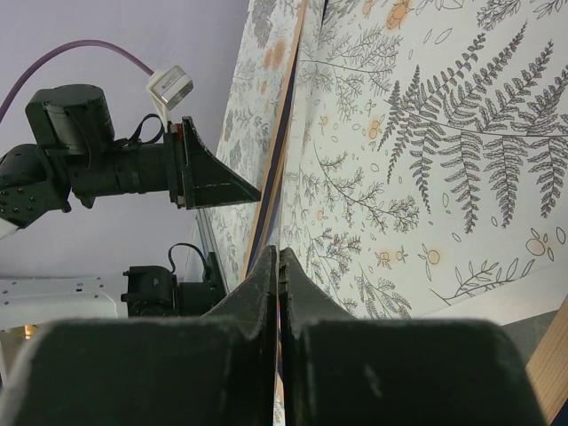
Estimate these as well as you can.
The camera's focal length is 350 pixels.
please estimate depth for the spot at 464,210
(Unit: m) A rough figure will do. Answer: In camera coordinates, the spot at 464,210 has a depth of 0.18 m.
please estimate depth for the spot at 504,298
(Unit: m) A rough figure will do. Answer: In camera coordinates, the spot at 504,298 has a depth of 0.16 m.
please estimate depth for the spot at 451,251
(Unit: m) A rough figure will do. Answer: In camera coordinates, the spot at 451,251 has a depth of 0.19 m.
please estimate depth for the spot at 114,298
(Unit: m) A rough figure will do. Answer: In camera coordinates, the spot at 114,298 has a depth of 0.51 m.
please estimate depth for the spot at 380,160
(Unit: m) A rough figure will do. Answer: In camera coordinates, the spot at 380,160 has a depth of 0.25 m.
please estimate depth for the spot at 393,173
(Unit: m) A rough figure will do. Answer: In camera coordinates, the spot at 393,173 has a depth of 0.24 m.
Estimate how far from the lens the spot at 27,82 is. (Unit: m) A rough figure will do. Answer: In camera coordinates, the spot at 27,82 has a depth of 0.62 m.
